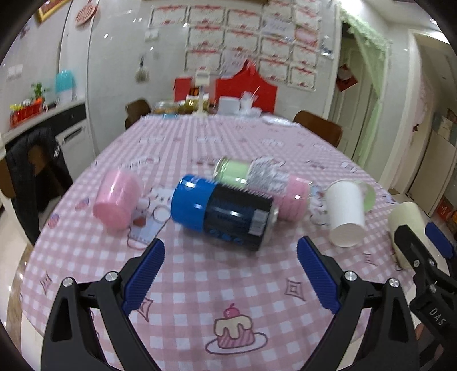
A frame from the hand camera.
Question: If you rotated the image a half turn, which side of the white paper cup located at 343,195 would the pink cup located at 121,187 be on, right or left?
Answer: right

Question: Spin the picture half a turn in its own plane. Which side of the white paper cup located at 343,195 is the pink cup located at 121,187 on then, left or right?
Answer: right

